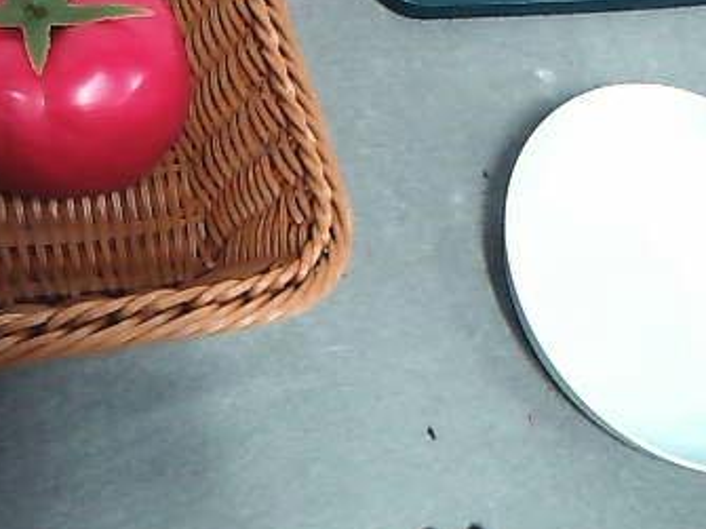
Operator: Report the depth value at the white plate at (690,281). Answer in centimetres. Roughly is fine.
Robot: It's about 42 cm away.
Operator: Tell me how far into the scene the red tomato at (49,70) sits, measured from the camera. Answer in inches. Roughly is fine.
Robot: 12 in, roughly.
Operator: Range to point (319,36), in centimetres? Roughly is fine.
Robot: It's 43 cm away.
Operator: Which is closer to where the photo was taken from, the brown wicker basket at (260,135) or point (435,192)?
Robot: Going with the brown wicker basket at (260,135).
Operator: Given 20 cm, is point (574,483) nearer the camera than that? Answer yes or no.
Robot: no
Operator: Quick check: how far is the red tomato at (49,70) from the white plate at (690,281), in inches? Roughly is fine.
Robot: Roughly 11 in.
